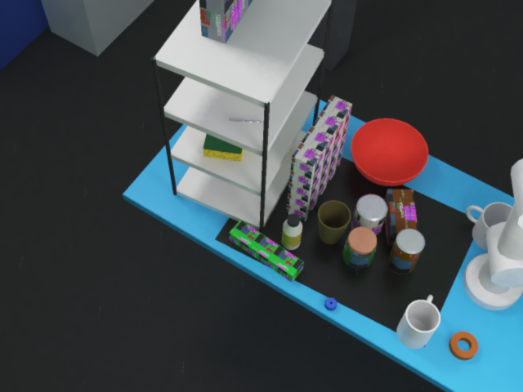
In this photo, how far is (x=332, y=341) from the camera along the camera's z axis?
98.60 inches

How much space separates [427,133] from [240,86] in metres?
1.76

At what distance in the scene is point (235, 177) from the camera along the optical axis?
1.66m

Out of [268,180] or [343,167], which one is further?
[343,167]

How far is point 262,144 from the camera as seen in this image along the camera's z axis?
150.2cm

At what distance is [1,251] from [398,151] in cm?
155.8

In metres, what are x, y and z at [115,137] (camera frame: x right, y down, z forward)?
(-0.596, -0.239, 2.928)

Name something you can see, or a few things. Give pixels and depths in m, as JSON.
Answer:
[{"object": "bowl", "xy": [389, 152], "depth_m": 1.917}, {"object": "mug", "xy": [421, 321], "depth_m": 1.675}]

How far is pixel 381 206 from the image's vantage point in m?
1.71

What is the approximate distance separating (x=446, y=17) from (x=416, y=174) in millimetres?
1733

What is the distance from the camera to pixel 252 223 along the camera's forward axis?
178.4 centimetres

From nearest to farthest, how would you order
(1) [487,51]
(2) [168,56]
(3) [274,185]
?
1. (2) [168,56]
2. (3) [274,185]
3. (1) [487,51]

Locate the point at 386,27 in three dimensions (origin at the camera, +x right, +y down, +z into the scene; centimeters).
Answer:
(57.0, -77.1, 327.4)

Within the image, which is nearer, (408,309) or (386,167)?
(408,309)

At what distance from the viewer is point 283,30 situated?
1445 millimetres

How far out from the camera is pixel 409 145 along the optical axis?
6.220 feet

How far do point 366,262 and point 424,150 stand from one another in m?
0.35

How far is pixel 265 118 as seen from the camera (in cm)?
138.3
